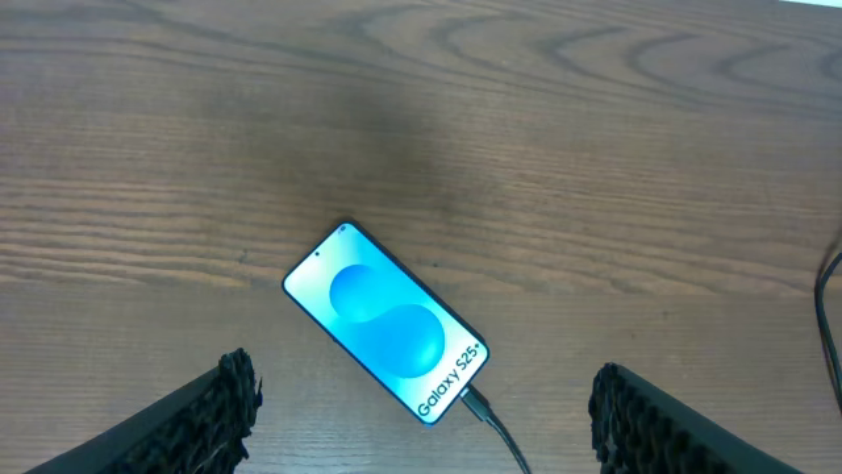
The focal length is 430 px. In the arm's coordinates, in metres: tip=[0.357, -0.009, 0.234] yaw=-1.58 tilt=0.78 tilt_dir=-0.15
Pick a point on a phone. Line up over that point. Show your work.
Phone: pixel (384, 316)
Spot straight below the gripper: (376, 380)
Gap right in the picture ≈ 0.004 m
Gap up in the picture ≈ 0.047 m
Picture right, in the arm's axes = (cos(yaw), sin(yaw)) = (cos(-1.58), sin(-1.58)) = (-0.009, -1.000)
Picture up, in the arm's axes = (-sin(yaw), cos(yaw)) = (1.000, -0.009)
Move = gap right × picture right + gap up × picture up = 0.004 × (-0.009, -1.000) + 0.047 × (1.000, -0.009) = (0.047, -0.004) m
Target = tip + move = (0.357, -0.009) + (0.047, -0.004) = (0.404, -0.013) m
Distance to move = √(0.047² + (-0.004)²) = 0.047 m
Already lined up (within 0.02 m)? 0.047 ≥ 0.02, so no
